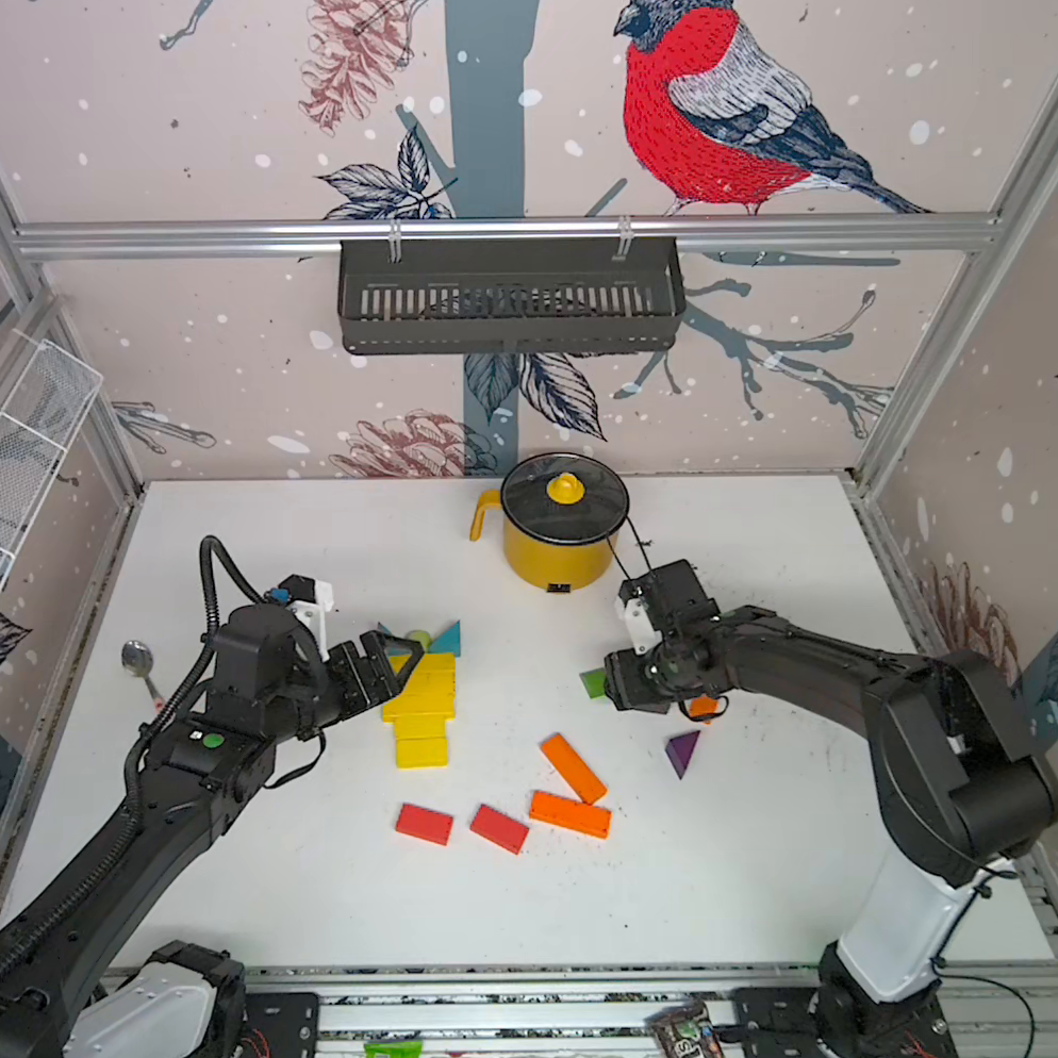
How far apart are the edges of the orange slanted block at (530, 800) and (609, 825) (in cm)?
9.2
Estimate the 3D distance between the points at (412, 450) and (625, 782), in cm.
60.2
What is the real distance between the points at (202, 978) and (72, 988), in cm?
23.9
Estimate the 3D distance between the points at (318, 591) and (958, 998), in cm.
76.0
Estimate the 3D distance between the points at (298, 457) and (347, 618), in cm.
32.1
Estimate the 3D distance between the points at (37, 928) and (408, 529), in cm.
74.8
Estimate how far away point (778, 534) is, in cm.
115.9
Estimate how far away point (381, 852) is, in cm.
86.3
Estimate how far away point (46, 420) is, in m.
1.063
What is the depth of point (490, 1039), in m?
0.759
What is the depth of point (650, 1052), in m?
0.740
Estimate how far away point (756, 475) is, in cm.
126.8
